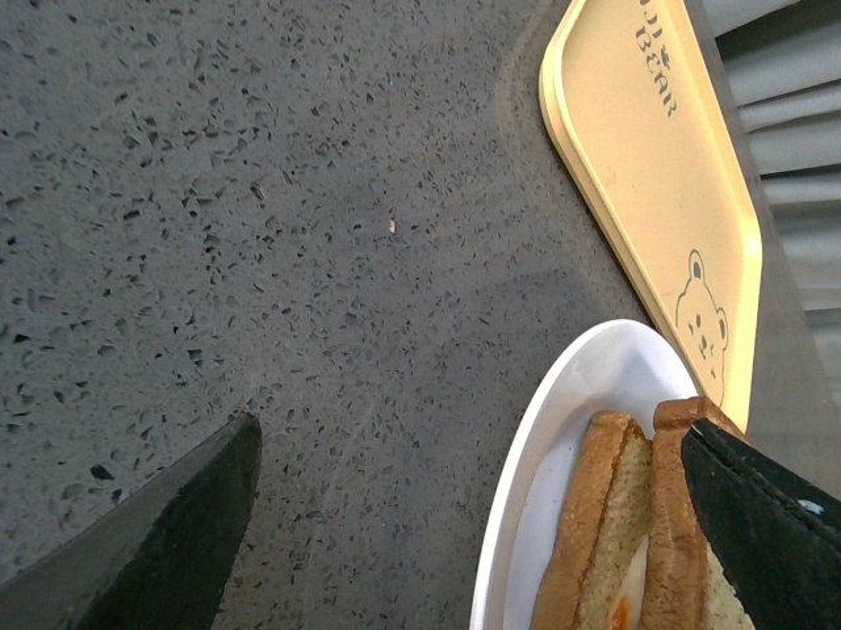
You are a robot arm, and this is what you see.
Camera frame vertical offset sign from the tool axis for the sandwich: down
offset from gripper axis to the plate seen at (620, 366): right by 0.068m, down by 0.045m
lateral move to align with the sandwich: right by 0.066m
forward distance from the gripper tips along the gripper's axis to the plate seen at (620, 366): 0.086m
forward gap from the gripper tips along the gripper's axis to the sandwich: 0.037m
